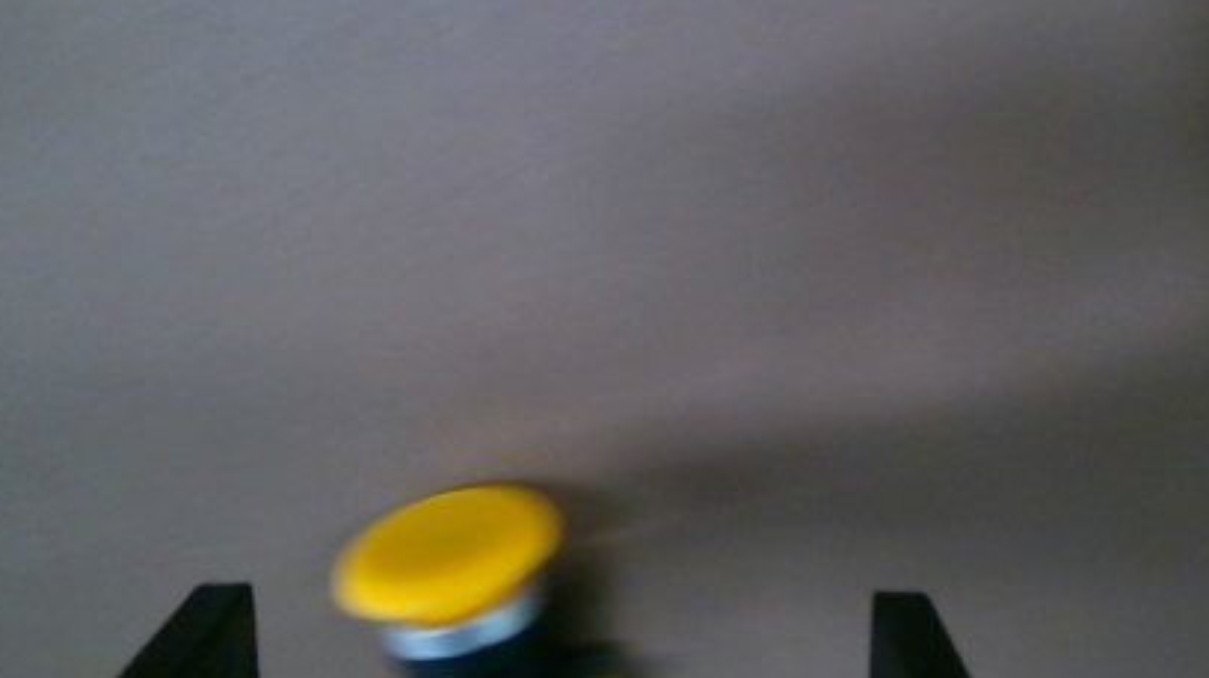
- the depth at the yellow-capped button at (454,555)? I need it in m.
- 0.207 meters
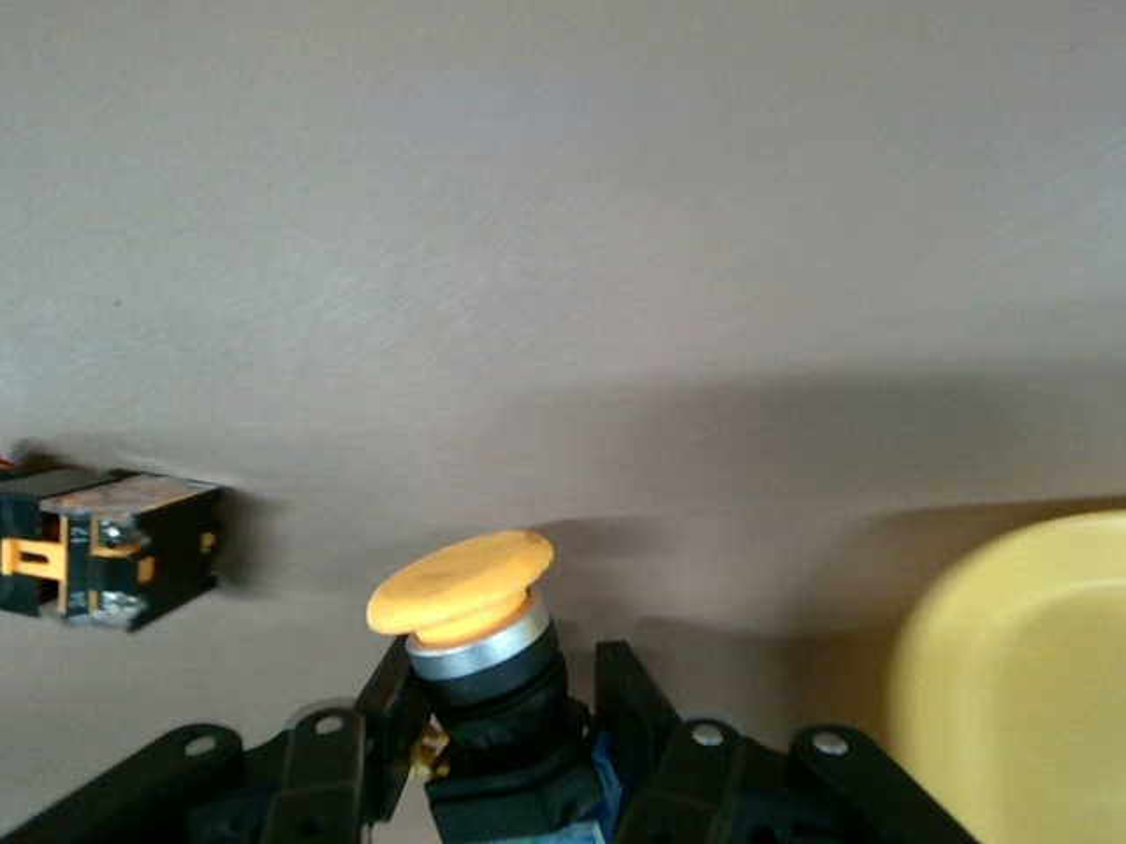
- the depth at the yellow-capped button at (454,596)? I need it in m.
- 0.132 meters
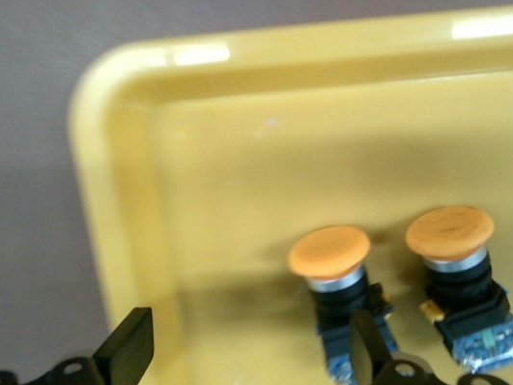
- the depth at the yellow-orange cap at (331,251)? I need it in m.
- 0.180 meters
